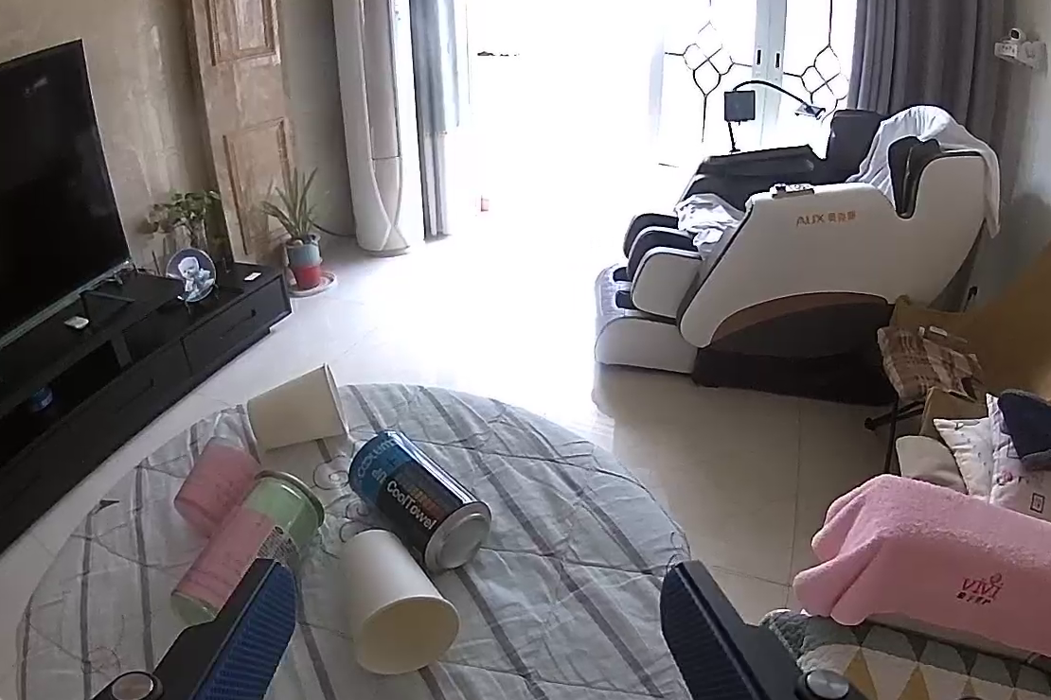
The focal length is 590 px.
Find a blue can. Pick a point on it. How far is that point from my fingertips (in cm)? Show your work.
Where the fingertips would meet: pixel (479, 580), depth ~ 12.9 cm
Blue can: pixel (440, 520), depth ~ 40.9 cm
Ahead = object depth - fingertip depth = 40.9 - 12.9 = 28.0 cm
Right of the fingertips ~ -2.5 cm
Down from the fingertips ~ 3.5 cm
Distance = sqrt(ahead**2 + right**2 + down**2) = sqrt(28.0**2 + (-2.5)**2 + 3.5**2) = 28.3 cm
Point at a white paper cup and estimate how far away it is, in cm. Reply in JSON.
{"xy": [403, 627], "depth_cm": 35.1}
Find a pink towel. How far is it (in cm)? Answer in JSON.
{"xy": [946, 558], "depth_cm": 59.0}
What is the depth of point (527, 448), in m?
0.548
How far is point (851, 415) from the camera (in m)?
1.708
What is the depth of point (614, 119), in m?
2.665
